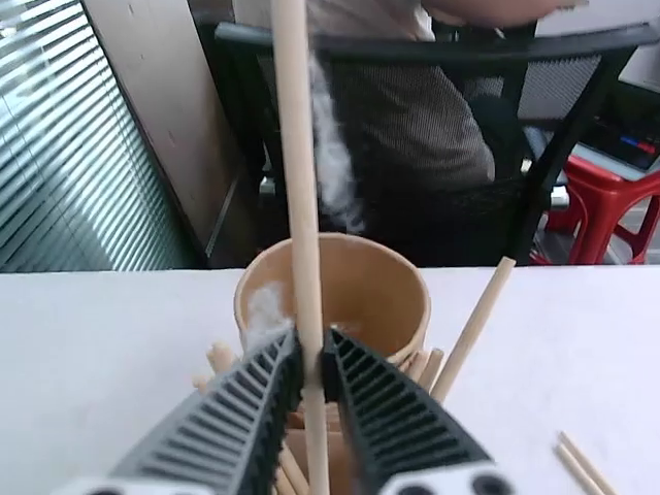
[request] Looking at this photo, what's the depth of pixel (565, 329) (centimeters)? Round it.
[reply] about 39 centimeters
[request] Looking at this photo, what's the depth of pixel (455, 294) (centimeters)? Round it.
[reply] about 43 centimeters
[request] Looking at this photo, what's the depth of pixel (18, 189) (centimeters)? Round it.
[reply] about 74 centimeters
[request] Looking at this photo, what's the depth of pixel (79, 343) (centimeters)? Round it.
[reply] about 45 centimeters
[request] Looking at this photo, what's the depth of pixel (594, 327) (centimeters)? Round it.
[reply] about 39 centimeters
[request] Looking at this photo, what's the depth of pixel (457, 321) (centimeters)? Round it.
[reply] about 41 centimeters
